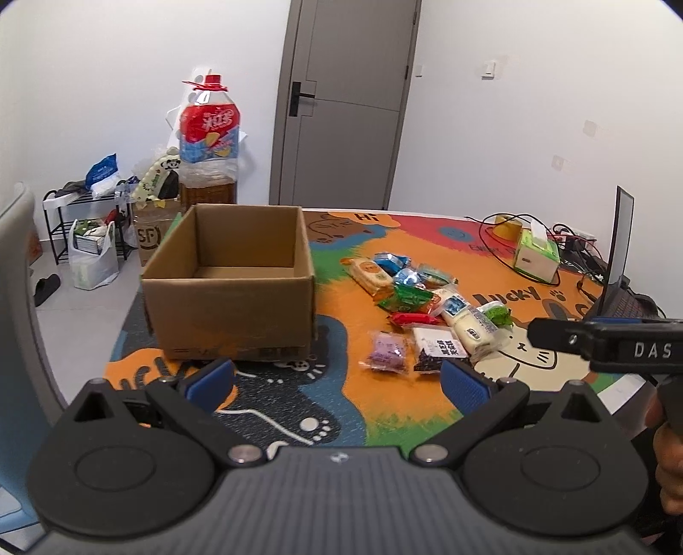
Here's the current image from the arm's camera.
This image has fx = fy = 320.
| depth to the surface at [144, 225] | 1.55 meters. |
| the surface at [433, 305] depth estimate | 0.39 meters. |
| viewer distance to the surface at [136, 138] | 1.54 meters. |
| the surface at [166, 111] → the surface at [431, 486] length | 2.13 meters. |
| range to the surface at [431, 486] | 0.05 meters. |
| spatial distance the surface at [433, 305] to the surface at [271, 148] | 1.82 meters. |
| camera range to the surface at [271, 148] | 1.87 meters. |
| the surface at [202, 486] depth from viewpoint | 0.05 meters. |
